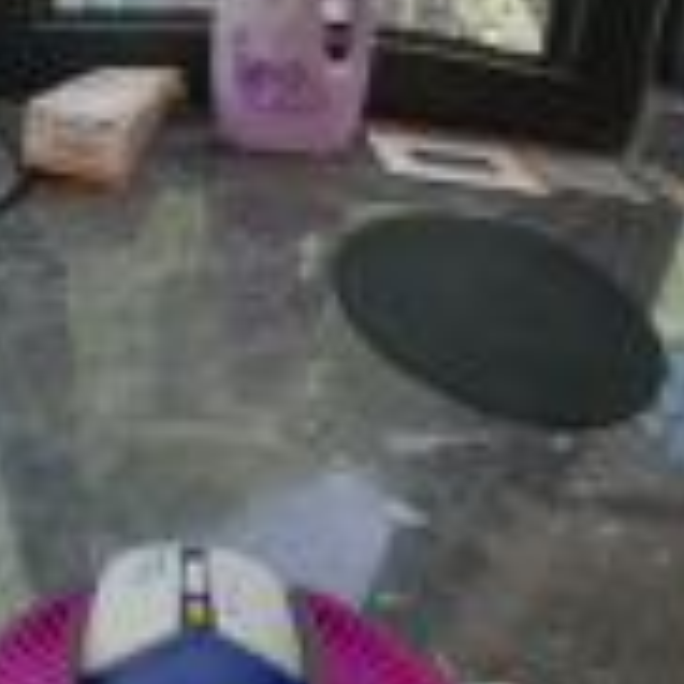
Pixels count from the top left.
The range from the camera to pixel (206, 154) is 50.4cm.
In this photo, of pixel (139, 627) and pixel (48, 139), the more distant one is pixel (48, 139).
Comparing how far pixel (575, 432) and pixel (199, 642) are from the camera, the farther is pixel (575, 432).
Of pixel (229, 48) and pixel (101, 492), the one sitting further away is pixel (229, 48).
